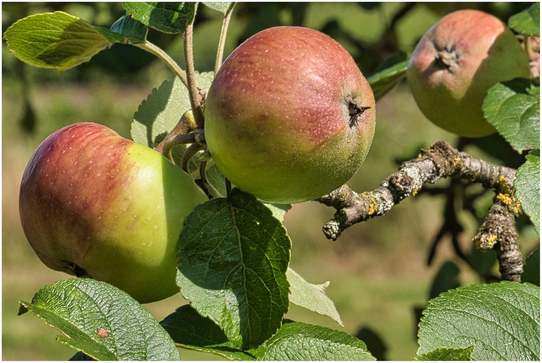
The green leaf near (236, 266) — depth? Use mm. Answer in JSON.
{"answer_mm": 364}
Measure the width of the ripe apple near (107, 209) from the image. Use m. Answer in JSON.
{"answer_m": 0.071}
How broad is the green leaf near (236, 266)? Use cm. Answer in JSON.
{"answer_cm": 4.5}
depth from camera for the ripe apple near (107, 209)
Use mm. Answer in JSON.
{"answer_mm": 356}
